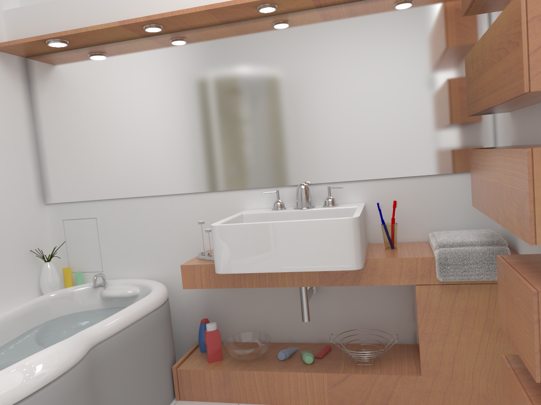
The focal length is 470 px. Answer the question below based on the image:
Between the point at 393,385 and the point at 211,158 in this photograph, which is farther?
the point at 211,158

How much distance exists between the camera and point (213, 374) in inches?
92.2

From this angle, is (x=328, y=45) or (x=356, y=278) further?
(x=328, y=45)

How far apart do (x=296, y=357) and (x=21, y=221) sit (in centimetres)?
173

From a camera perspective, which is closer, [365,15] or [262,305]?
[365,15]

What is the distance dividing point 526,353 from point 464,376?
847 millimetres

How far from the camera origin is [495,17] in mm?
2074

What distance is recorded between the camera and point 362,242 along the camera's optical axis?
198cm

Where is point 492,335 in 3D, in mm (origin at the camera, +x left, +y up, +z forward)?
(-947, -566, 1997)

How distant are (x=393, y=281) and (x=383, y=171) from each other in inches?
23.2

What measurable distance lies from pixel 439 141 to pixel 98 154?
190 cm

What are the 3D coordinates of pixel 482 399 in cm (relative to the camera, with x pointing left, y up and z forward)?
(-92, -86, 204)

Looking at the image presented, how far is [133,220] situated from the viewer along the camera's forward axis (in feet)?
9.05

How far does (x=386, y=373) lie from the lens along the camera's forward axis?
2.14 metres

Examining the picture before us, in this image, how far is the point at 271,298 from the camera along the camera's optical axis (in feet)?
8.54

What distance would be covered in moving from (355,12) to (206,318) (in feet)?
6.04

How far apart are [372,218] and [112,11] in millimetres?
1758

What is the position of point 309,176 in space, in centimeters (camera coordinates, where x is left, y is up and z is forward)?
(-21, 13, 247)

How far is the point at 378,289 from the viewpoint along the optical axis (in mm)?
2453

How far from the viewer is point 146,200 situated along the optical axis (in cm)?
272

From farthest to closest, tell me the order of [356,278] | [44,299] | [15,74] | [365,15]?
1. [15,74]
2. [44,299]
3. [365,15]
4. [356,278]

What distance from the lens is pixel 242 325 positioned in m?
2.66

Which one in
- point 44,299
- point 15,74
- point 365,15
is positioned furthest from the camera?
point 15,74
